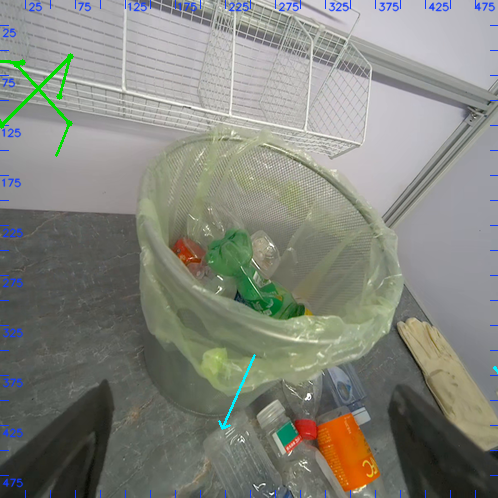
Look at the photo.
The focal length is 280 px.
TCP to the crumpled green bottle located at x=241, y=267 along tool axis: 7.5 in
